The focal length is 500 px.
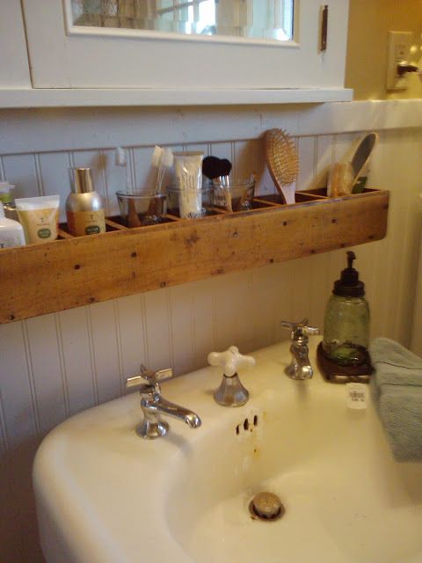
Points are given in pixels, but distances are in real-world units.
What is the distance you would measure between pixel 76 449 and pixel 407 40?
1.03 metres

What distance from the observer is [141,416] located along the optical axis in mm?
758

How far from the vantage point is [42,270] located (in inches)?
23.0

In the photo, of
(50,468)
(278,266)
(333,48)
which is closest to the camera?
(50,468)

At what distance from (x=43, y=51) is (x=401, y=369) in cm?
70

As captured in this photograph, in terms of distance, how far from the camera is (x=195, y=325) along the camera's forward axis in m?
0.90

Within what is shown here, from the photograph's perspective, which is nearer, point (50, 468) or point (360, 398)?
point (50, 468)

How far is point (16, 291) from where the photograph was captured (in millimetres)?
572

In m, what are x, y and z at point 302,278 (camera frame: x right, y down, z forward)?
(0.19, -0.01, 1.02)

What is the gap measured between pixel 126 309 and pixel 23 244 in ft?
0.87

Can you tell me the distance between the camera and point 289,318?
3.39 feet

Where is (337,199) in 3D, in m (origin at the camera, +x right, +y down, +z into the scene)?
(0.21, -0.14, 0.83)

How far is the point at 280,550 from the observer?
698 mm

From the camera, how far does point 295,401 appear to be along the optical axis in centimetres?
83

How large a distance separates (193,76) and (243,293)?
41 cm

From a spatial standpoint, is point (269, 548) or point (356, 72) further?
point (356, 72)

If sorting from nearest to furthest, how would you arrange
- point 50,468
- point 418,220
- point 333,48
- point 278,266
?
point 50,468, point 333,48, point 278,266, point 418,220

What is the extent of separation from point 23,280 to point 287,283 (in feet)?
1.86

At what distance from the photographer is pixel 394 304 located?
120 cm

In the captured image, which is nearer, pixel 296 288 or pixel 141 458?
pixel 141 458

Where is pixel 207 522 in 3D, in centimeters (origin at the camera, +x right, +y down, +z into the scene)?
(0, 35, 73)

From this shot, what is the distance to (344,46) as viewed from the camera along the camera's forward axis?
81 cm

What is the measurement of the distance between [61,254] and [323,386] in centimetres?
49
